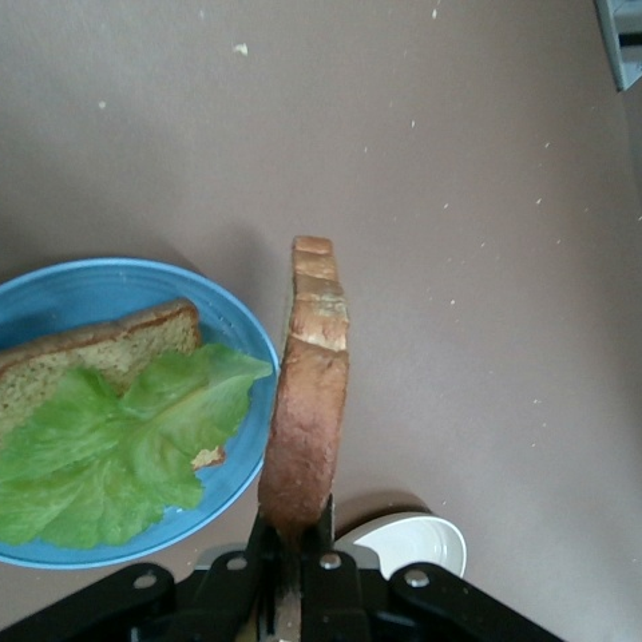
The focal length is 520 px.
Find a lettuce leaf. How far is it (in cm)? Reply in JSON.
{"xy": [84, 475], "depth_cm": 29.0}
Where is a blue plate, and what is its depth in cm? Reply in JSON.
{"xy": [60, 297], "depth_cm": 27.1}
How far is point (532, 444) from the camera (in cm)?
54.2
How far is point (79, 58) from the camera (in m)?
0.242
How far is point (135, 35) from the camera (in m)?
0.248
